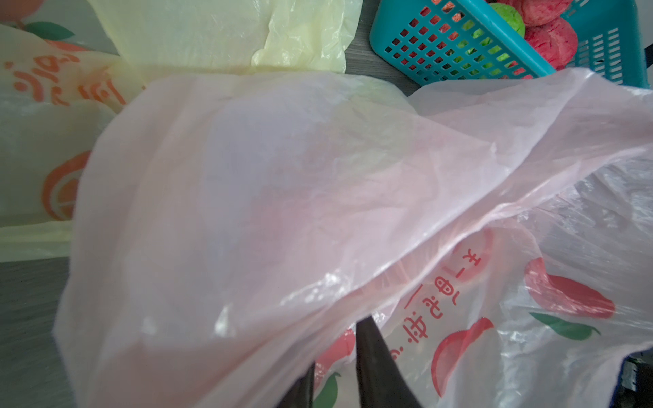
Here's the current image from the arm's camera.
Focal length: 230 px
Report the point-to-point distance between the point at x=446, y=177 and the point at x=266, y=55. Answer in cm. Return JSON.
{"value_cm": 13.8}
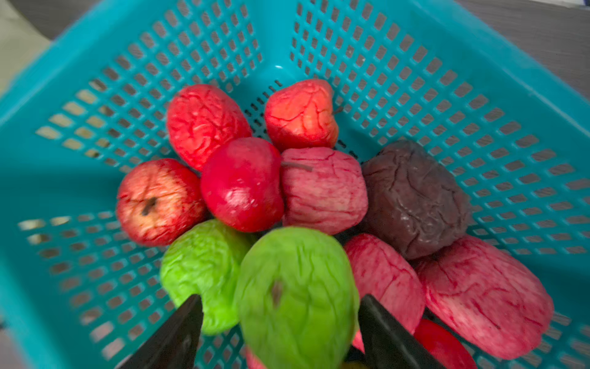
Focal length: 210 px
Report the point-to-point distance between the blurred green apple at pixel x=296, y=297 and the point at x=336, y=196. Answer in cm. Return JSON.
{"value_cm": 7.1}
